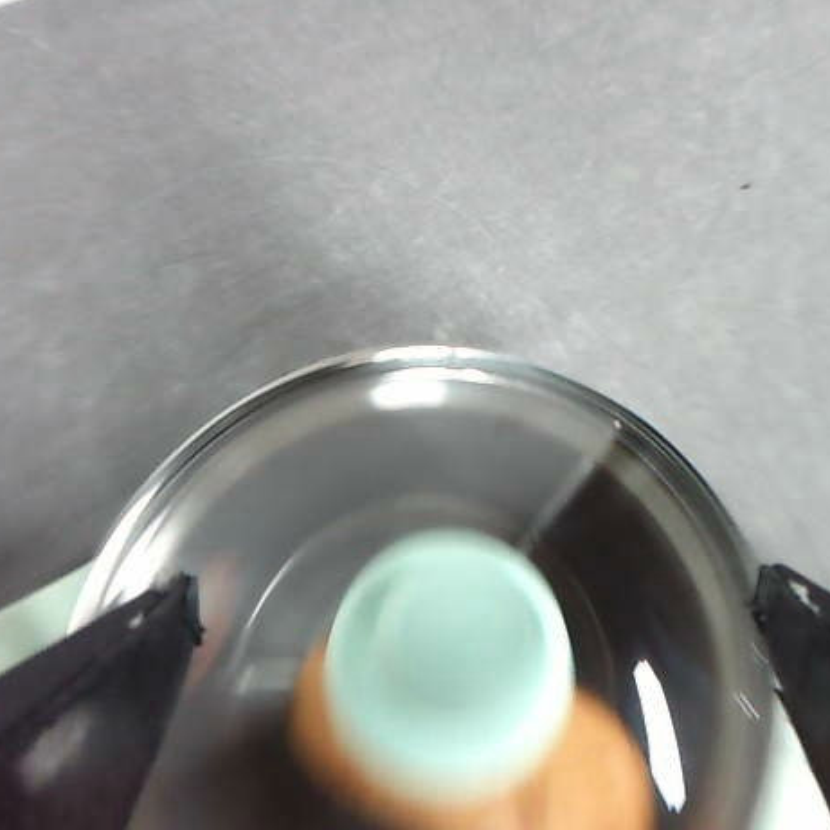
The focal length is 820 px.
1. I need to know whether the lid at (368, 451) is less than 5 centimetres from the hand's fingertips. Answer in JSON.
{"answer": false}
